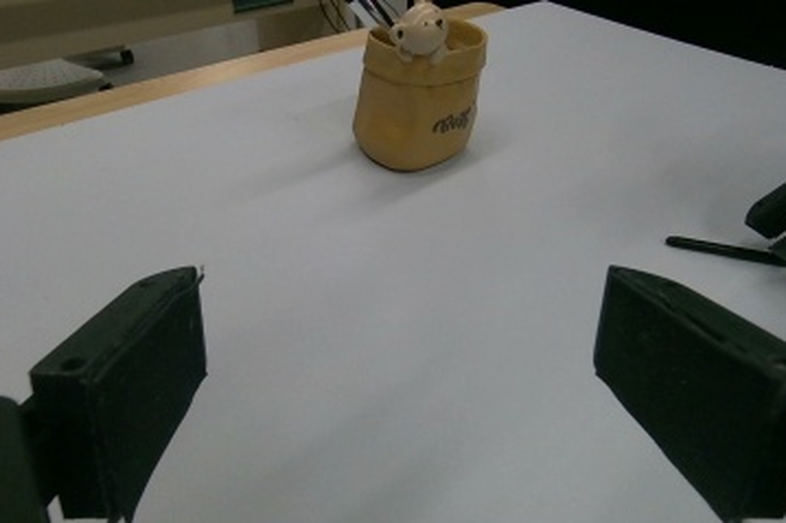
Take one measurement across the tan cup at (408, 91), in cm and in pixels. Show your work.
Actual size ≈ 7.5 cm
Endpoints: (361, 84), (475, 103)
Size in pixels = √((475 - 361)² + (103 - 84)²) = 116 px
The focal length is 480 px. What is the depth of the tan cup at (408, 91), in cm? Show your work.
Depth = focal length × actual size / size in pixels = 480 × 7.5 / 116 = 31.0 cm
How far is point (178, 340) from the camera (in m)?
0.081
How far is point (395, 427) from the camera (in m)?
0.189
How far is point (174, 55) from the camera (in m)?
2.099
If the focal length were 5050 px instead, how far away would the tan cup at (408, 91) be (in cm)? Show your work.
Depth = focal length × actual size / size in pixels = 5050 × 7.5 / 116 = 326.5 cm
